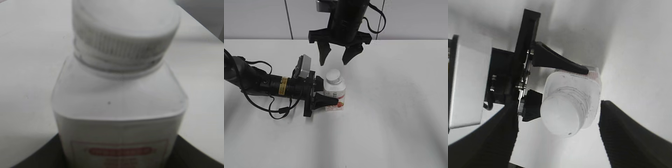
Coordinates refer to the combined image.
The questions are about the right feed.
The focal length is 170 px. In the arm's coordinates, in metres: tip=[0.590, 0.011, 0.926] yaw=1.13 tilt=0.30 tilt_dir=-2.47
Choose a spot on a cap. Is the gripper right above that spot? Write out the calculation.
Cap: at (562, 113)
Where the gripper would land: (566, 99)
Gap right in the image: about -0.003 m
Gap up in the image: about -0.013 m
Image right, in the arm's axes = (cos(yaw), sin(yaw)) = (cos(1.13), sin(1.13)) = (0.427, 0.904)
Image up, in the arm's axes = (-sin(yaw), cos(yaw)) = (-0.904, 0.427)
Move = gap right * image right + gap up * image up = -0.003 * (0.427, 0.904) + (-0.013) * (-0.904, 0.427) = (0.010, -0.008) m
New position = tip + move = (0.590, 0.011) + (0.010, -0.008) = (0.600, 0.003) m
Distance to move = sqrt(0.010^2 + (-0.008)^2) = 0.013 m
Lined up (within 0.02 m)? 0.013 < 0.02, so yes
